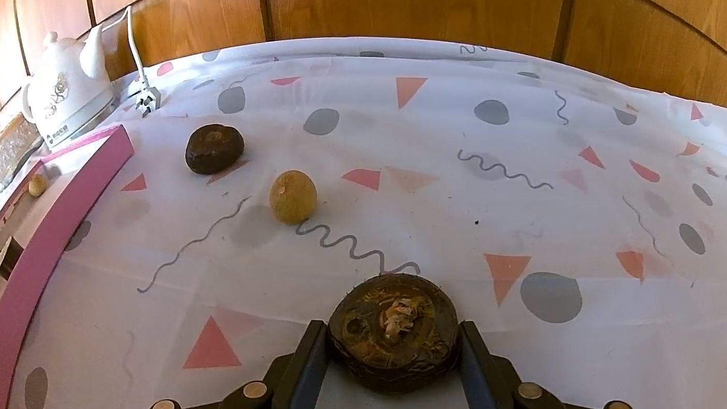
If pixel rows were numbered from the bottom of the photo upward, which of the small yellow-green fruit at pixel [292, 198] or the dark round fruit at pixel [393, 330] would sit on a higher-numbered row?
The small yellow-green fruit
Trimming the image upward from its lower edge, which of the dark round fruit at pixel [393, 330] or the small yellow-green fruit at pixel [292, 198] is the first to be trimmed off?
The dark round fruit
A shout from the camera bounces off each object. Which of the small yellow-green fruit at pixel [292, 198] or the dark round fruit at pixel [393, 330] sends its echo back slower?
The small yellow-green fruit
